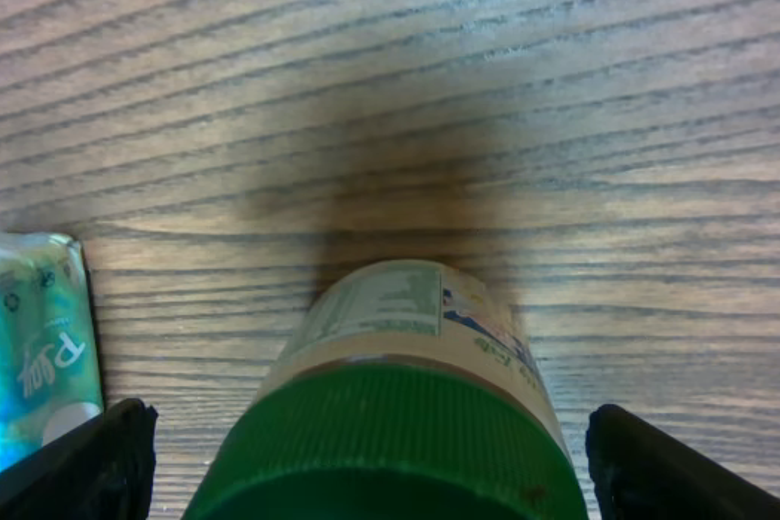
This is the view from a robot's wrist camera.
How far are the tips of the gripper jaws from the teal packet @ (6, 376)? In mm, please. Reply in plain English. The separation between the fingertips and the teal packet @ (6, 376) measures 94 millimeters.
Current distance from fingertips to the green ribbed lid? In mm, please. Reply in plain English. The separation between the fingertips and the green ribbed lid measures 33 millimeters.
